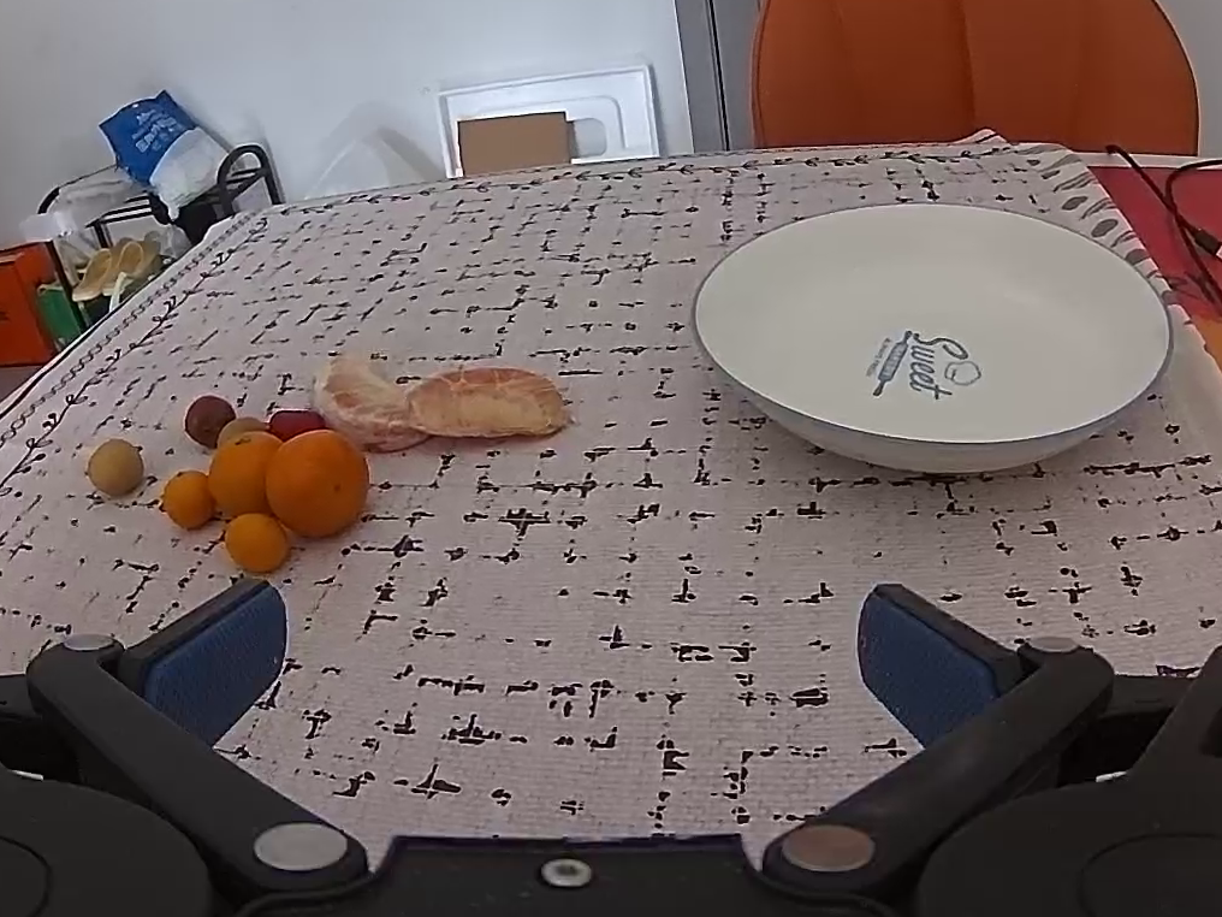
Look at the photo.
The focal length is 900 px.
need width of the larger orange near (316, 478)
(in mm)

41 millimetres

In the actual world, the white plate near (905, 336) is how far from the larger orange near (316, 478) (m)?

0.267 metres

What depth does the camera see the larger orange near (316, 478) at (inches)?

13.4 inches

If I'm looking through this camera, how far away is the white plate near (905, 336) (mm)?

397 millimetres

